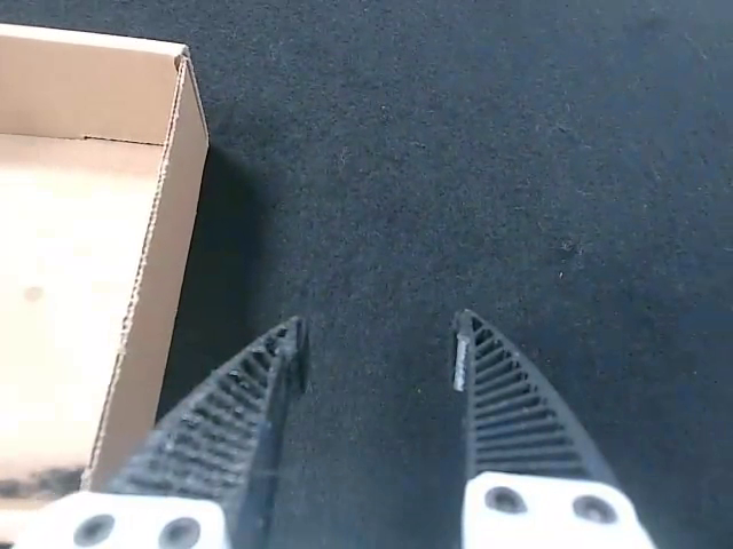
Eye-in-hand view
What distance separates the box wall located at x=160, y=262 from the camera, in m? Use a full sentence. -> The camera is separated from the box wall located at x=160, y=262 by 0.157 m.
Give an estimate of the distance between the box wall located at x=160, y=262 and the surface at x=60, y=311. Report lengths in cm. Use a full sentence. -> The vector from the box wall located at x=160, y=262 to the surface at x=60, y=311 has a length of 5.8 cm.
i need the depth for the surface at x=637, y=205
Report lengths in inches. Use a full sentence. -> The camera sees the surface at x=637, y=205 at a depth of 8.9 in.
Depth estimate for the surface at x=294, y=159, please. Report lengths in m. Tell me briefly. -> The surface at x=294, y=159 is at a depth of 0.223 m.
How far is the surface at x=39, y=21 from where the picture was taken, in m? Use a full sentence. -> Looking through the camera, the surface at x=39, y=21 is about 0.248 m away.
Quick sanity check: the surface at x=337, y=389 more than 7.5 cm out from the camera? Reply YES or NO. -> YES
